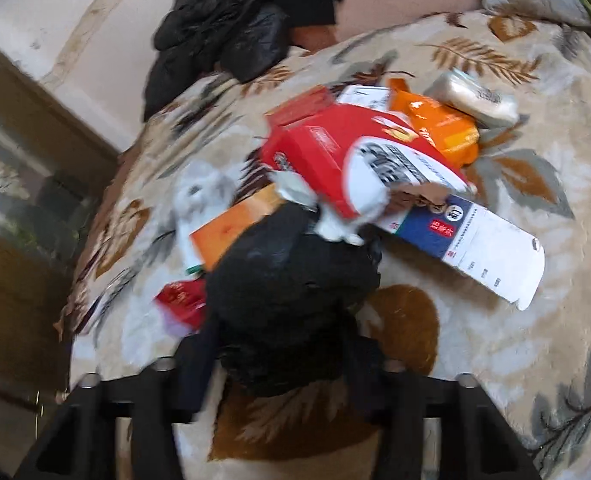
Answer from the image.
depth diff the spot at <247, 153> - the spot at <176, 318>: 14.2 centimetres
the spot at <466, 235> depth from viewpoint: 10.3 centimetres
depth offset the spot at <91, 76> relative to the spot at <437, 167>: 55.2 centimetres
